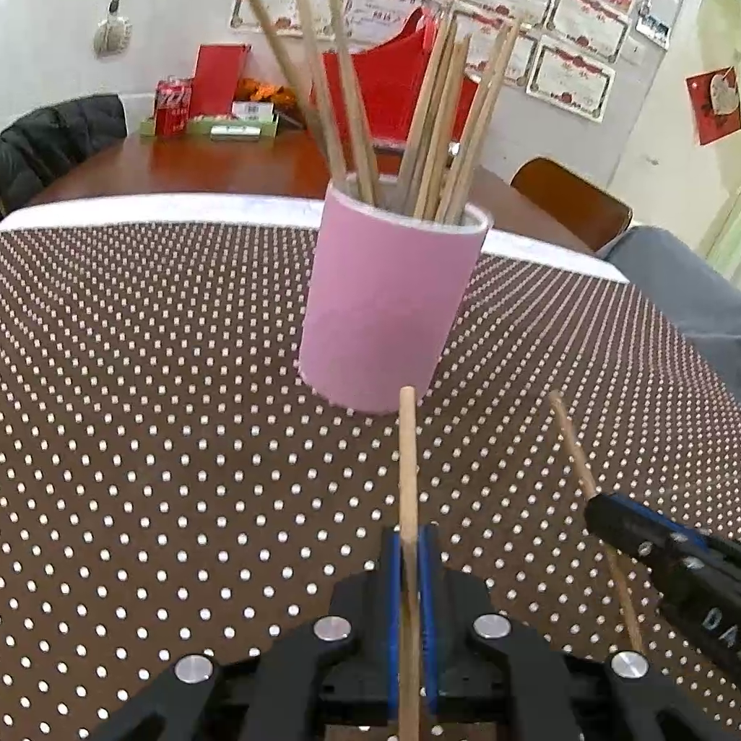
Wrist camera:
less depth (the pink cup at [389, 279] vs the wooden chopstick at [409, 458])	wooden chopstick
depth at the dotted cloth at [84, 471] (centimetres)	17
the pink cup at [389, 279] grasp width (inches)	3
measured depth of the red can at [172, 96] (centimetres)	57
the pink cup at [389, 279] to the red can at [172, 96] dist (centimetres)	80
